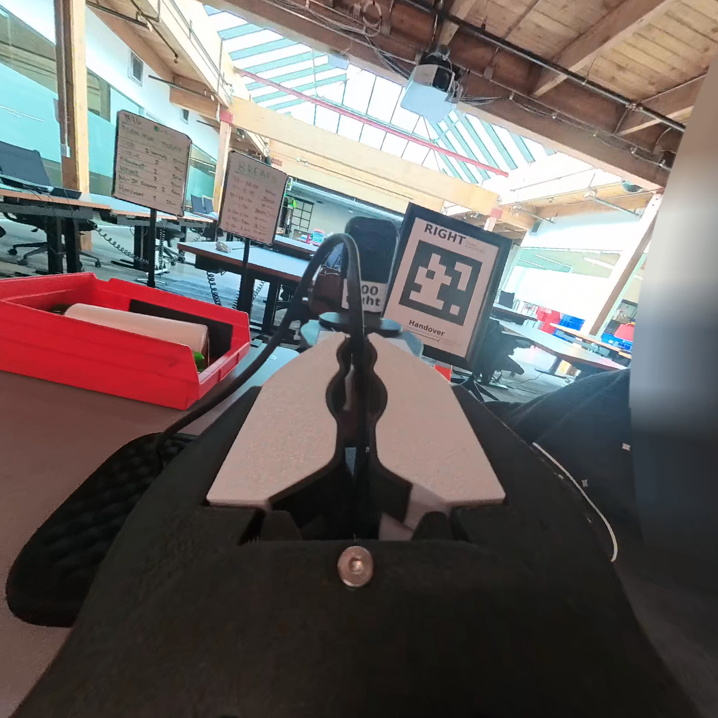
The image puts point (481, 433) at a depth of 8 cm.
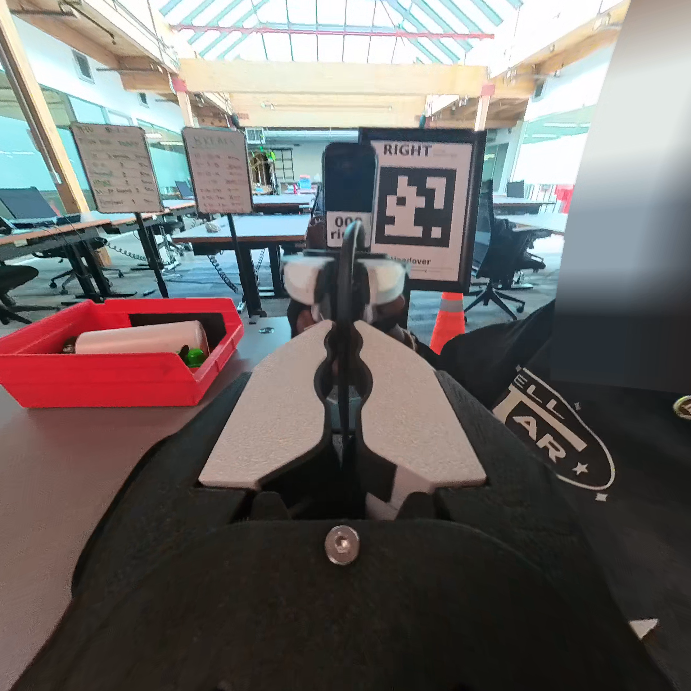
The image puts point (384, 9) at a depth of 478 cm.
